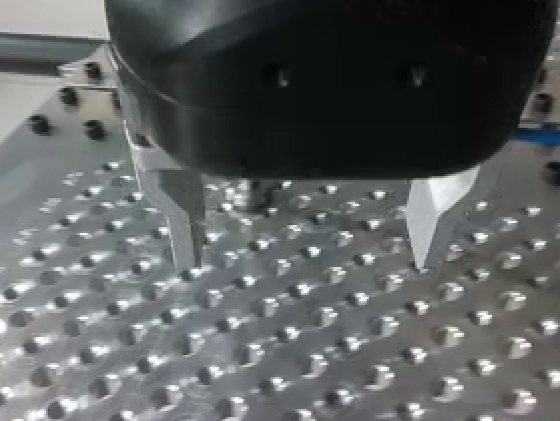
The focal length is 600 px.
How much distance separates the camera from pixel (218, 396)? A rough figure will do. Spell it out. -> Eighteen centimetres.
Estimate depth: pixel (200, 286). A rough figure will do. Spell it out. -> Twenty-one centimetres.
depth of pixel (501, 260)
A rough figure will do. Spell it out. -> Twenty-two centimetres.
